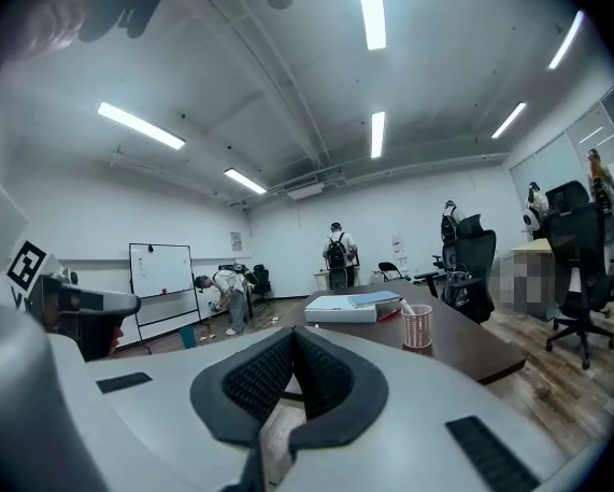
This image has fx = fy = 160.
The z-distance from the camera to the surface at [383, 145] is 3.64 m.
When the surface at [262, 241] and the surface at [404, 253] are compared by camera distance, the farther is the surface at [262, 241].
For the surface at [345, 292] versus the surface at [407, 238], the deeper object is the surface at [407, 238].
